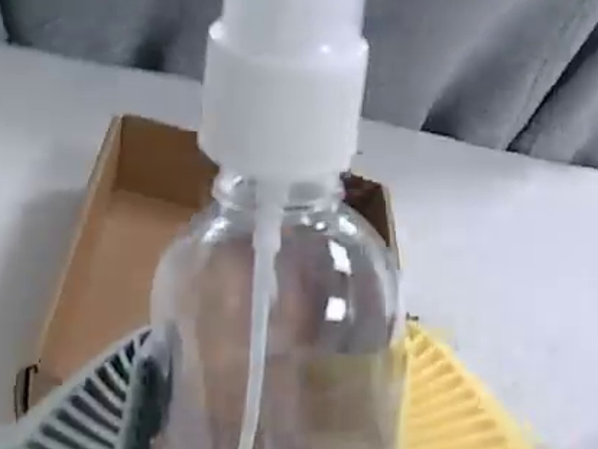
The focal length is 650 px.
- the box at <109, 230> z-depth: 342 millimetres.
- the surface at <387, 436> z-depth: 105 millimetres.
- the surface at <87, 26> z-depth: 418 millimetres.
